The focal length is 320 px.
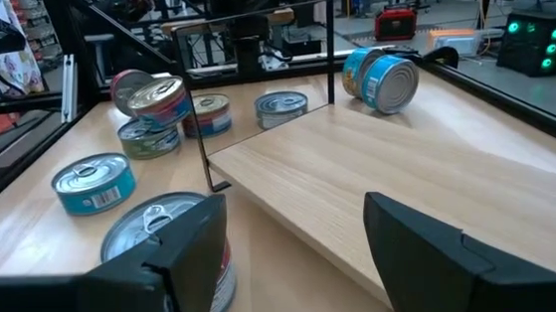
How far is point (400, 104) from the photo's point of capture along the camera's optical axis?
0.509 m

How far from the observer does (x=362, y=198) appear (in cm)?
26.1

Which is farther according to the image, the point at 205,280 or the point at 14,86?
the point at 14,86

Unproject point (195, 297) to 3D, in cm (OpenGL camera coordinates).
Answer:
(-1.9, -3.2, -7.2)

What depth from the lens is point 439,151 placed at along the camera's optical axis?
0.313m

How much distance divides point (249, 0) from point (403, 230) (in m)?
0.483

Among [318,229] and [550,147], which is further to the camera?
[550,147]

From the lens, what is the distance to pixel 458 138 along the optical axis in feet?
1.383

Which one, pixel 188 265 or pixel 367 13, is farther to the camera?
pixel 367 13

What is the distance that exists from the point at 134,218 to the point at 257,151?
0.146 metres

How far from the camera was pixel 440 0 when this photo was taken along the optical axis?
4249 mm

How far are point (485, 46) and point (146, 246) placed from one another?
4262mm

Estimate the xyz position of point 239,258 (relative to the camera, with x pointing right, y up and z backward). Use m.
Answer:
(-0.033, -0.086, -0.272)

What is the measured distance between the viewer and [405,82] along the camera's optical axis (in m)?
0.495

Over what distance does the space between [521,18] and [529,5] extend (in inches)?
6.39

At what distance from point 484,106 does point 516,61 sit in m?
3.327

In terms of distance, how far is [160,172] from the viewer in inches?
17.27

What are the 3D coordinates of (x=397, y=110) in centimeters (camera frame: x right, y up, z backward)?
(18.5, 7.1, -51.2)

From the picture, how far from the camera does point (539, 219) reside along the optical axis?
232mm

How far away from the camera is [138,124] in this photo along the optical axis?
50.2 centimetres

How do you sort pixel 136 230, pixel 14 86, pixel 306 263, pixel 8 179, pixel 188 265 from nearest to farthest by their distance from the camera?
1. pixel 188 265
2. pixel 136 230
3. pixel 306 263
4. pixel 8 179
5. pixel 14 86

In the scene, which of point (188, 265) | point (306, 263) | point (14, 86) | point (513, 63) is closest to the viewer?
point (188, 265)

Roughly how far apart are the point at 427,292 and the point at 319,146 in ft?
0.870
